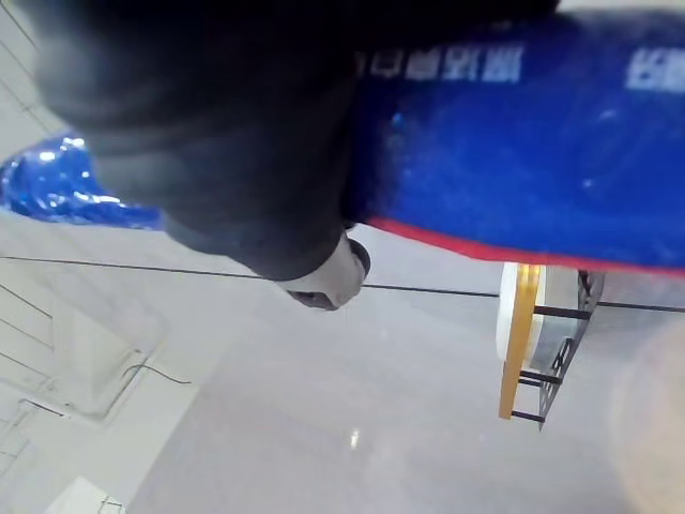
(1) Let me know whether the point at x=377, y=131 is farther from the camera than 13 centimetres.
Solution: nope
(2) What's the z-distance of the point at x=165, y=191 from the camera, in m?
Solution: Maybe 0.064 metres.
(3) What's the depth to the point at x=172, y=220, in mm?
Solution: It's 74 millimetres away.
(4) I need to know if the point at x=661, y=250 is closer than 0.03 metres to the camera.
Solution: nope
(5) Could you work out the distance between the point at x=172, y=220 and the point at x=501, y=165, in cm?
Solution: 7.4 centimetres
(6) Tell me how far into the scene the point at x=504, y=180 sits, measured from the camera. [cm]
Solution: About 7.1 centimetres.
